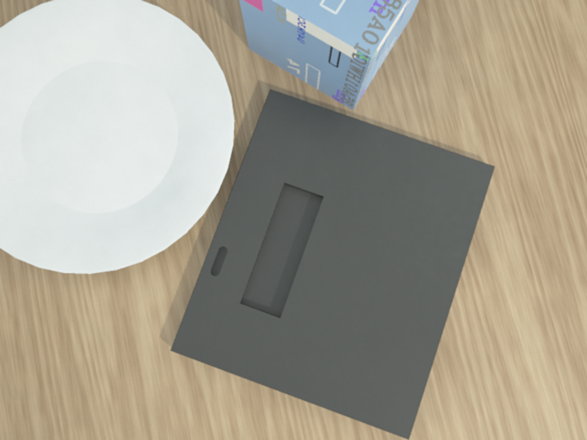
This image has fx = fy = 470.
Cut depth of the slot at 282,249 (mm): 7
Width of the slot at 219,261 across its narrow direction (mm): 7
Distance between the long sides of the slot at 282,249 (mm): 30
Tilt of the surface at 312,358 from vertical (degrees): 90
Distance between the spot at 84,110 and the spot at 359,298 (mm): 244
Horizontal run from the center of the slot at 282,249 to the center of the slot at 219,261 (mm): 45
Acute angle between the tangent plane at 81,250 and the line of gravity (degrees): 66
